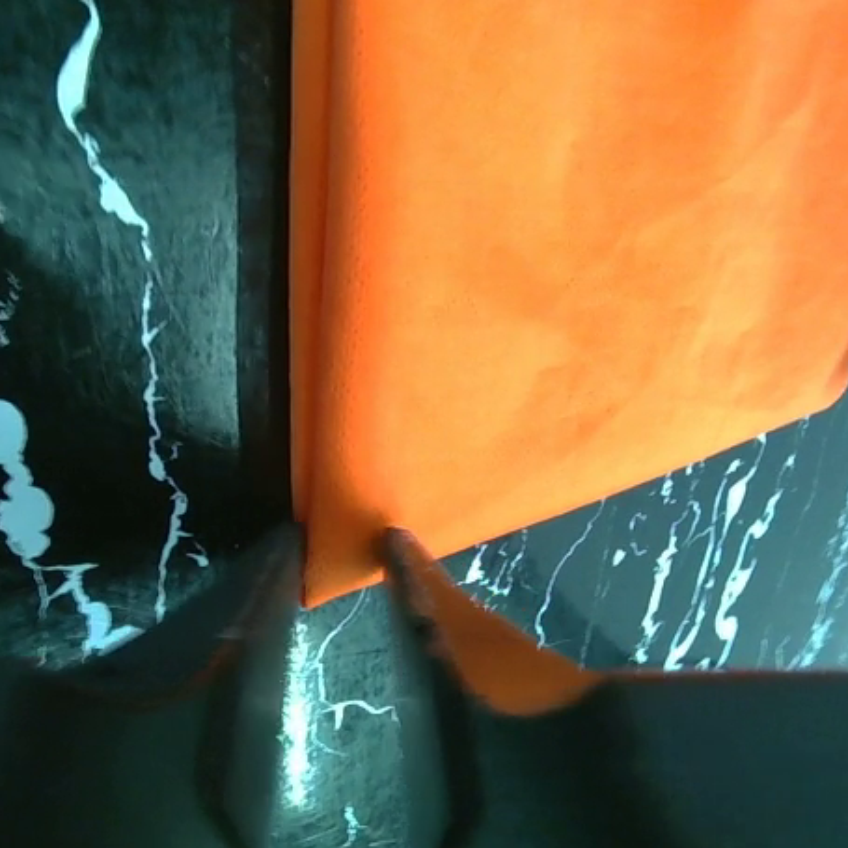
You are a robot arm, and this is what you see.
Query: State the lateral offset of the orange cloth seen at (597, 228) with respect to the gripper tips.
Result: 5.5 cm to the right.
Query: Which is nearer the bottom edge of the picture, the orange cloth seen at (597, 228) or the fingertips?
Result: The fingertips.
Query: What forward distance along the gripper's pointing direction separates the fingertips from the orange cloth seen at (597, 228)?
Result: 5.5 cm.
